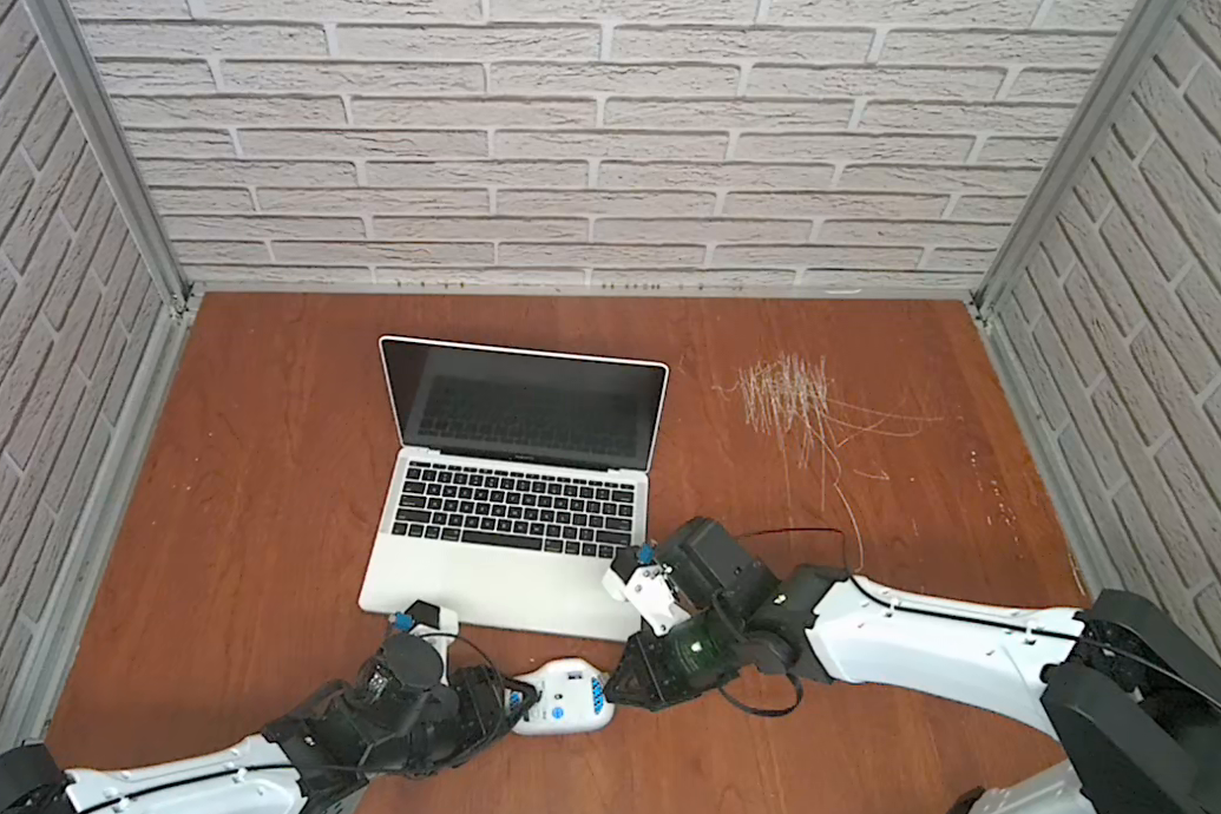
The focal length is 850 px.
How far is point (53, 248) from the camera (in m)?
0.96
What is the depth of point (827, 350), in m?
1.17
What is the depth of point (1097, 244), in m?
1.04
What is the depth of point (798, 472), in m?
1.05
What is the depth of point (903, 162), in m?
1.10
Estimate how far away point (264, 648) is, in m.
0.91
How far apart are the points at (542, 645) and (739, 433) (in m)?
0.38
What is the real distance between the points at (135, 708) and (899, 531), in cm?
85.3
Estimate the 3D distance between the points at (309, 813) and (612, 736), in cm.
32.6
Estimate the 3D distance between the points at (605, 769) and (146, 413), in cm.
74.6
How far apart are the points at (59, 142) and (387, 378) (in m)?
0.47
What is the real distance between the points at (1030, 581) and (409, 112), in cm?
90.7
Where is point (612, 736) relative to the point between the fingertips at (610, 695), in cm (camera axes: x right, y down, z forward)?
0.3, 4.4, 0.7
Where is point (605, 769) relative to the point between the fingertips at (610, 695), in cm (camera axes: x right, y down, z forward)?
-0.5, 6.9, -0.9
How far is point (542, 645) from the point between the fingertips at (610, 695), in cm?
9.9
